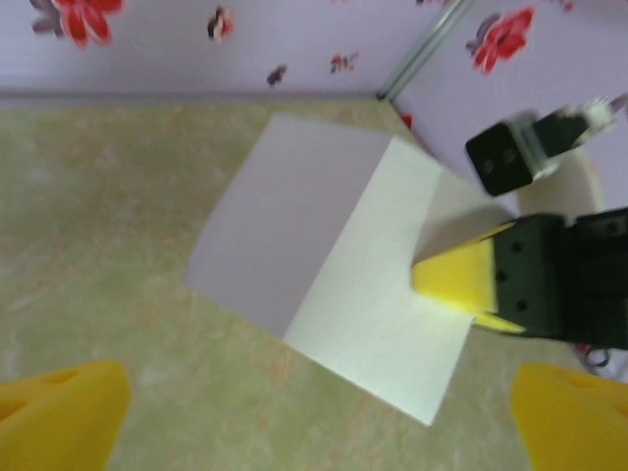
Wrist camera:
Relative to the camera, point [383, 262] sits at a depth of 8 in.
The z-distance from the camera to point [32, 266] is 13 in.
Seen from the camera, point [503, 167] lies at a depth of 9 in.
